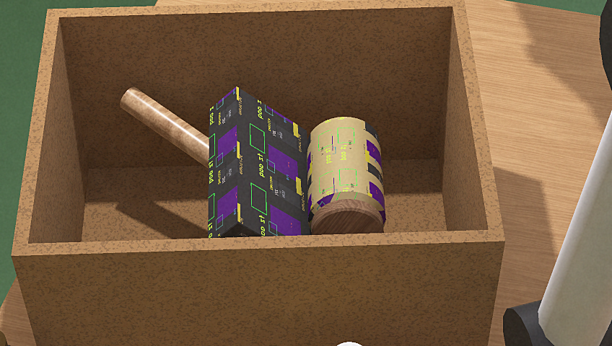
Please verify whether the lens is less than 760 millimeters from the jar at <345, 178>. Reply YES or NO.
NO.
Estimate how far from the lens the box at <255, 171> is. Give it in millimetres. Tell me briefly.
It's about 1199 millimeters away.
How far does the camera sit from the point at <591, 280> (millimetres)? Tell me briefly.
930 millimeters.
